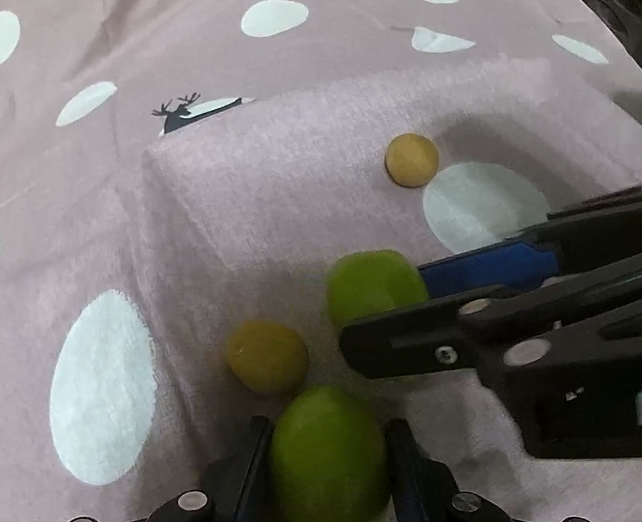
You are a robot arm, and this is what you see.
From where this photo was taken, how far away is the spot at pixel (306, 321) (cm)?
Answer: The spot at pixel (306, 321) sits about 14.5 cm away.
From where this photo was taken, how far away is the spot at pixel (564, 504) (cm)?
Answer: The spot at pixel (564, 504) sits about 9.3 cm away.
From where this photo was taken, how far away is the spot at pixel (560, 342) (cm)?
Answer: The spot at pixel (560, 342) sits about 4.6 cm away.
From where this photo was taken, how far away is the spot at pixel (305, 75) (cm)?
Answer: The spot at pixel (305, 75) sits about 26.2 cm away.
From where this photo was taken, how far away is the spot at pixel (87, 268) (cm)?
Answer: The spot at pixel (87, 268) sits about 14.9 cm away.
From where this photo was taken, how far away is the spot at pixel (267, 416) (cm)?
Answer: The spot at pixel (267, 416) sits about 11.8 cm away.
